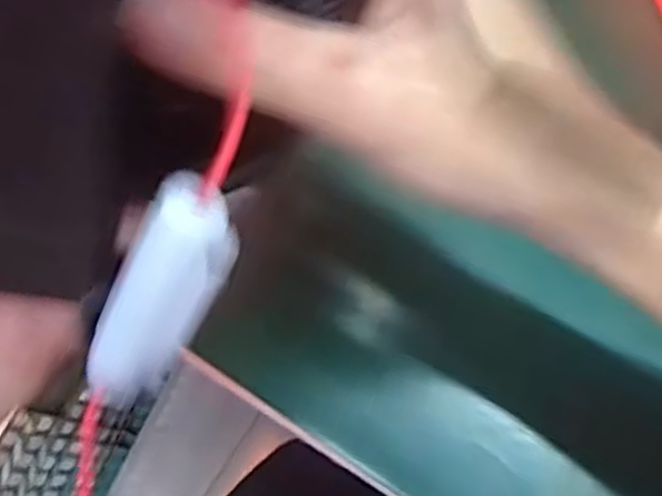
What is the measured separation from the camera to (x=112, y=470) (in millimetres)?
1066

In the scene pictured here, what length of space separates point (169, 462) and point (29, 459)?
314 millimetres

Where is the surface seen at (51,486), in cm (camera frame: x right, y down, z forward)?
(-29.5, 25.3, 90.6)

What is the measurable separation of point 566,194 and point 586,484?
18.1 centimetres

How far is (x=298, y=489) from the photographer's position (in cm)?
55.3

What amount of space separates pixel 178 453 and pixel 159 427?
43 millimetres

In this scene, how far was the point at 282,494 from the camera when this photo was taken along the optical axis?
0.552m

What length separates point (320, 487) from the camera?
0.553 metres

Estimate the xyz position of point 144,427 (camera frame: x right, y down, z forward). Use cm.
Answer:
(-23.7, 22.8, 108.4)

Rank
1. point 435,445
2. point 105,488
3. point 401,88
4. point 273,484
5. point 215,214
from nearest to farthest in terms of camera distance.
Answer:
1. point 215,214
2. point 401,88
3. point 435,445
4. point 273,484
5. point 105,488

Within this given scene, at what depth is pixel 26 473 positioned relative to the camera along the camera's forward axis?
810mm

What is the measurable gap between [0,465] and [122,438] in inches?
12.93

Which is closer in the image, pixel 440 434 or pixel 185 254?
pixel 185 254

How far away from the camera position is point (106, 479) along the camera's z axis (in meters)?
1.059

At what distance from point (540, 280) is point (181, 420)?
2.696 ft

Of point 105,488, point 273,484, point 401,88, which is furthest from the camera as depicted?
point 105,488

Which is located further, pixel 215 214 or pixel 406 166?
pixel 406 166

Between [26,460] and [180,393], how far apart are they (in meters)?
0.313

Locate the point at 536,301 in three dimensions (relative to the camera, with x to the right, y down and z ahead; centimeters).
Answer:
(8.8, 2.3, 36.2)

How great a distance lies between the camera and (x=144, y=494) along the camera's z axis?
1.088 m

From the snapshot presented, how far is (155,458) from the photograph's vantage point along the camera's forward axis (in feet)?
3.588

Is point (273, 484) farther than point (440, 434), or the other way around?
point (273, 484)

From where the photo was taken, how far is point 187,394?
110.3cm
